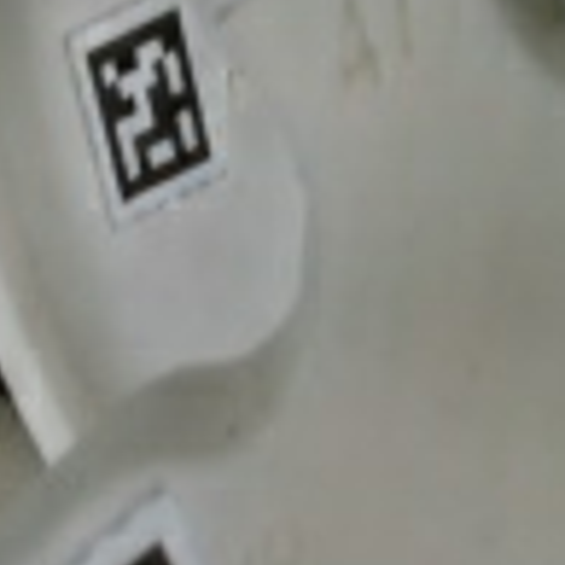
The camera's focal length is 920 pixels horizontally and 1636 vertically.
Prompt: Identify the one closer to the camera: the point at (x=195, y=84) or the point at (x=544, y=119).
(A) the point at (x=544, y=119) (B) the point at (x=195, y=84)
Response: A

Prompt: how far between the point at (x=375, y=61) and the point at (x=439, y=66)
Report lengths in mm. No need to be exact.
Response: 6 millimeters

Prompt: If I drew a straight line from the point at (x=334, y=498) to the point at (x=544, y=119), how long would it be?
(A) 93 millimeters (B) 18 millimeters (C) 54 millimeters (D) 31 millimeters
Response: D

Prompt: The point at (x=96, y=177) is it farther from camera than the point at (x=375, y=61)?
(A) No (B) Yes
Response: B

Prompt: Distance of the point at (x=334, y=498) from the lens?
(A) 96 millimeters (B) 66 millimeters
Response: A

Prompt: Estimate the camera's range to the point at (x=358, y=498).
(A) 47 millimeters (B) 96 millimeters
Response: B

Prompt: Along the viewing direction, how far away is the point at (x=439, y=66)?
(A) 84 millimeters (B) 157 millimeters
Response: A

